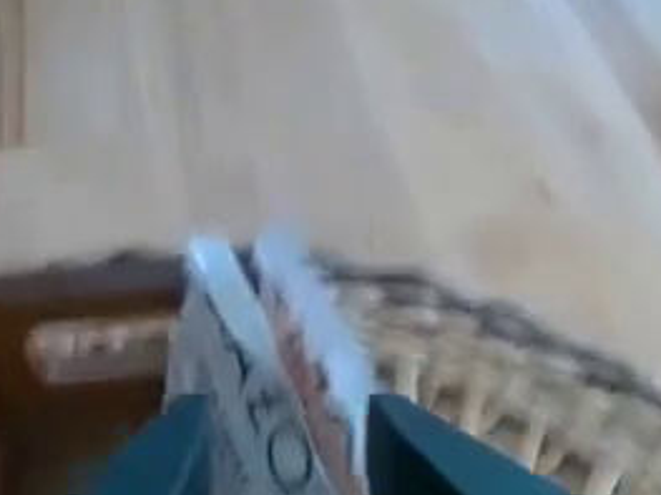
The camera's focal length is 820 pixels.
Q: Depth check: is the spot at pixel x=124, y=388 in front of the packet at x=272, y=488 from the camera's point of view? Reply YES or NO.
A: NO
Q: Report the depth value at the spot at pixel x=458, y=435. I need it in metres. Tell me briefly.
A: The camera sees the spot at pixel x=458, y=435 at a depth of 0.09 metres.
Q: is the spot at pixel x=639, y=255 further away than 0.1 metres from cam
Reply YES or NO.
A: YES
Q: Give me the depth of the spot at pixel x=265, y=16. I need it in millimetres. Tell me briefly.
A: Along the camera's viewing axis, the spot at pixel x=265, y=16 is 320 millimetres out.
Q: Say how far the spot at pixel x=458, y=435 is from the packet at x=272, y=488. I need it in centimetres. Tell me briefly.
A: The estimated distance from the packet at x=272, y=488 to the spot at pixel x=458, y=435 is 4 centimetres.
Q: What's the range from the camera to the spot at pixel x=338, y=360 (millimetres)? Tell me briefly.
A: Looking through the camera, the spot at pixel x=338, y=360 is about 130 millimetres away.
